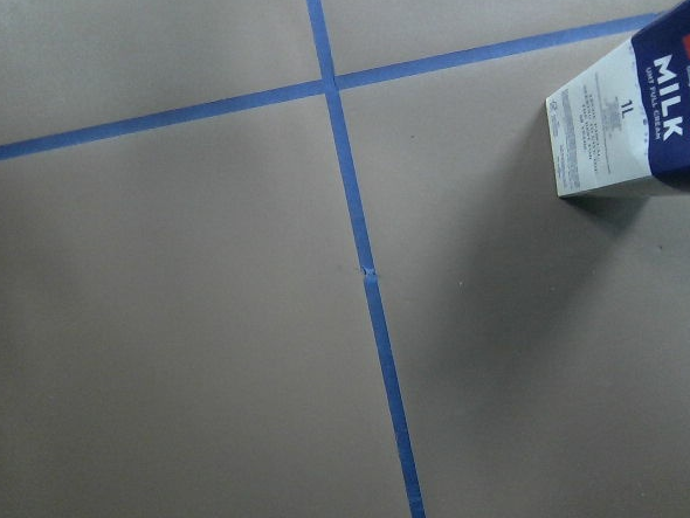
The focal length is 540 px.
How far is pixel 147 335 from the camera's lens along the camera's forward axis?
38.3 cm

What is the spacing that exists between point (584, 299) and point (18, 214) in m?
0.402

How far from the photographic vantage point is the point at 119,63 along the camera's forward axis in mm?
376

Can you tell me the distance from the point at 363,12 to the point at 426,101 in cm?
7.5

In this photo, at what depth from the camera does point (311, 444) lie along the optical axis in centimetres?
38.7

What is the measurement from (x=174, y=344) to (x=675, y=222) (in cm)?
36.4

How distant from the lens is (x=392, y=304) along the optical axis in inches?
15.12

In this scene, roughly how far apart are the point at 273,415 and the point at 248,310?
0.077 metres

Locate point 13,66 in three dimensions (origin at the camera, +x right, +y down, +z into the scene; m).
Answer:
(-0.230, -0.134, 0.375)

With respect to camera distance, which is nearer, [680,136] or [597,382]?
[680,136]

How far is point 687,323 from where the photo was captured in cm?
38.7

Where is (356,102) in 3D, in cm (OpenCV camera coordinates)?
(0.8, -10.9, 37.9)

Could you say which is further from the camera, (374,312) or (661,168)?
(374,312)

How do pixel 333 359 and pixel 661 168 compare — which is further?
pixel 333 359

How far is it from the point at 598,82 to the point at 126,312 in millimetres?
335

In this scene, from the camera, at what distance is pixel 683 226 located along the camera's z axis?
0.385 meters

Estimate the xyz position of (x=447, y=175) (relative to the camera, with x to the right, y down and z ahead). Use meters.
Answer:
(0.072, -0.058, 0.381)

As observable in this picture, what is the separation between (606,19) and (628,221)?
0.142 meters

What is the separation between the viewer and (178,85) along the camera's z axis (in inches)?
14.84

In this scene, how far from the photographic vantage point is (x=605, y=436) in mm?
389

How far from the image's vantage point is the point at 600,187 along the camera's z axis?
322 millimetres
